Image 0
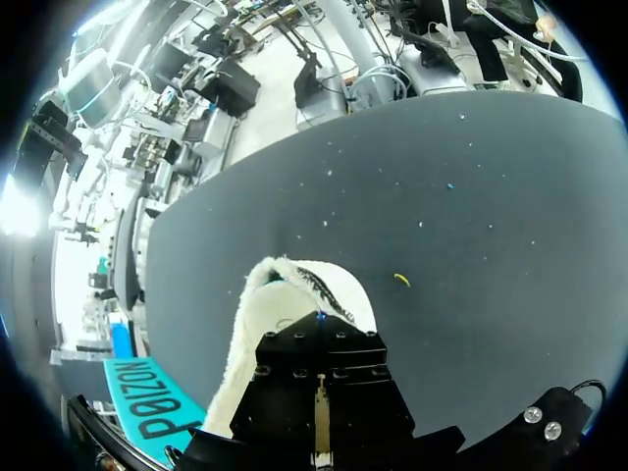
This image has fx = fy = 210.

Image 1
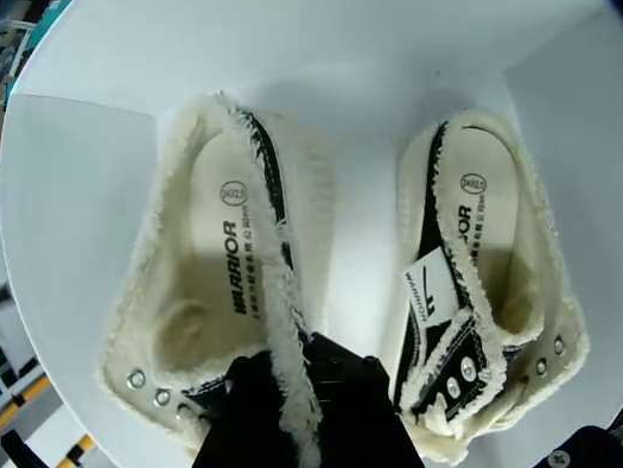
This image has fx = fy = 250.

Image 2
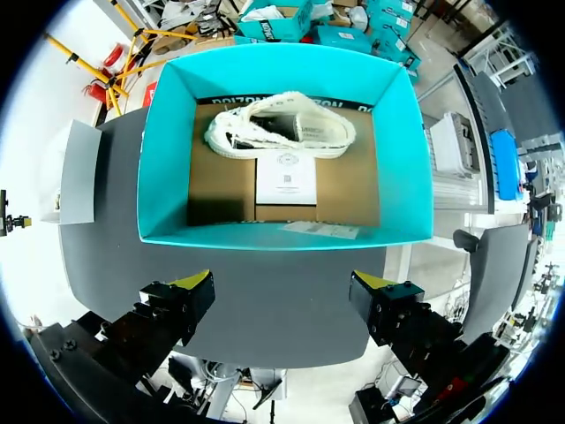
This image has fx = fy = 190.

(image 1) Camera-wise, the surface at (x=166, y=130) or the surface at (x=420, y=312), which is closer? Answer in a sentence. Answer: I'd say the surface at (x=420, y=312).
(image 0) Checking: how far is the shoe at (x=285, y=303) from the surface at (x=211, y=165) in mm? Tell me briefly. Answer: 1919 mm or so.
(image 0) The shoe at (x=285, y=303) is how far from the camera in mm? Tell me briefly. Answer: Around 117 mm.
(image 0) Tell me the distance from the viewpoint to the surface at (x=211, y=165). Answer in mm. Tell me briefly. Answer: Approximately 1610 mm.
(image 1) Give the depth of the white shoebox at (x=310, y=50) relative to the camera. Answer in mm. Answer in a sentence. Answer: It's about 127 mm away.
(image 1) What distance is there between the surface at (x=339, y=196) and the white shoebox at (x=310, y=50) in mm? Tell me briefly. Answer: Roughly 98 mm in a straight line.
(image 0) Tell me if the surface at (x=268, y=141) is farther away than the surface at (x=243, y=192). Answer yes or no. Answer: Yes
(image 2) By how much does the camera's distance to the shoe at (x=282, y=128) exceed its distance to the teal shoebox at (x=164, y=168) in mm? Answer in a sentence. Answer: The gap is 56 mm.
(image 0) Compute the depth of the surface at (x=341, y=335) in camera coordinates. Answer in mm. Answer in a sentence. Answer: The depth is 83 mm.
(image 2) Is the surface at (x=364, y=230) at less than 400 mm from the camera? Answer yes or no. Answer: Yes
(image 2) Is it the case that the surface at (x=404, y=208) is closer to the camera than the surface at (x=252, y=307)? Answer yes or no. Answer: Yes
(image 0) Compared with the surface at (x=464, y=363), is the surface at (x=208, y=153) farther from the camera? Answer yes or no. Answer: Yes
